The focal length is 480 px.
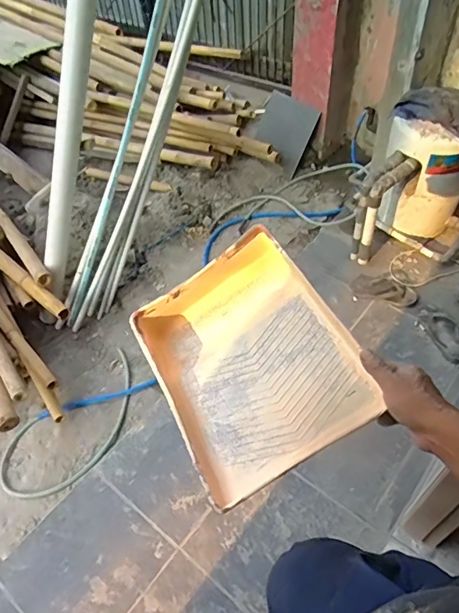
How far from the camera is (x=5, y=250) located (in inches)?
90.77

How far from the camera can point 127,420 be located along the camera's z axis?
72.89 inches

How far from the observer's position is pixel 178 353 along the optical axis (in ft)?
2.676

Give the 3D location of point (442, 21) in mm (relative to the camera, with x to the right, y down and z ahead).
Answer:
(1061, -1420, 2380)

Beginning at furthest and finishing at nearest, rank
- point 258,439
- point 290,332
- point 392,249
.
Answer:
point 392,249 > point 290,332 > point 258,439

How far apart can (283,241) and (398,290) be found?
79.5 cm

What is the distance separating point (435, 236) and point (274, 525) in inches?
58.95

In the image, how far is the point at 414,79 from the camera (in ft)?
7.823

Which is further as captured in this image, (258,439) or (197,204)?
(197,204)

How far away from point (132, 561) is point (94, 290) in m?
1.217

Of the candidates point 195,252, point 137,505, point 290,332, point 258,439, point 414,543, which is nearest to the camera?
point 258,439

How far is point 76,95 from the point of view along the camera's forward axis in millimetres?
1807

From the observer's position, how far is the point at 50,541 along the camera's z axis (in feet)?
4.940

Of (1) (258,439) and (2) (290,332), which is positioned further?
(2) (290,332)

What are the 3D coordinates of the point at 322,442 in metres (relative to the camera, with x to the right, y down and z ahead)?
(0.117, 0.171, 0.600)

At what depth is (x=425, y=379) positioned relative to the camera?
1.816 feet

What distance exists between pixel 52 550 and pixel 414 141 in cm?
214.3

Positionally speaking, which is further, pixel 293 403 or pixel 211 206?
pixel 211 206

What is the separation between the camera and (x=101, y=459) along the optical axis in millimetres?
1693

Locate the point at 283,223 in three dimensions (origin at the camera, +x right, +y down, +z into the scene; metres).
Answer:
(0.307, -0.471, 2.702)

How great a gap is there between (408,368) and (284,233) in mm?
2157

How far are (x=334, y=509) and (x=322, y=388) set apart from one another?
3.382 ft

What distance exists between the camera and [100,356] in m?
2.151
